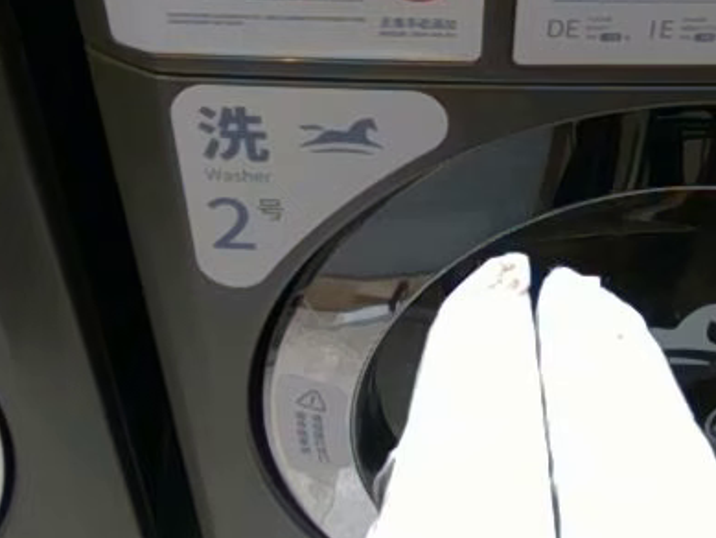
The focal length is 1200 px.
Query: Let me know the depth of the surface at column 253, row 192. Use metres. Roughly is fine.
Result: It's roughly 0.72m from the lens.
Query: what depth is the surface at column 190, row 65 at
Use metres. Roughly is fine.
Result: That's 0.66m.
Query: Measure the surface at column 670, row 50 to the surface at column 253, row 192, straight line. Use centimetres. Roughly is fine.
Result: I'd say 25cm.
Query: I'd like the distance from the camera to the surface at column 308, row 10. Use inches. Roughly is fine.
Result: About 25in.
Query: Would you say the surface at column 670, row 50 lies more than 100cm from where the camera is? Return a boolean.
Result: false
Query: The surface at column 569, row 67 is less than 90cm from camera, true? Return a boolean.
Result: true
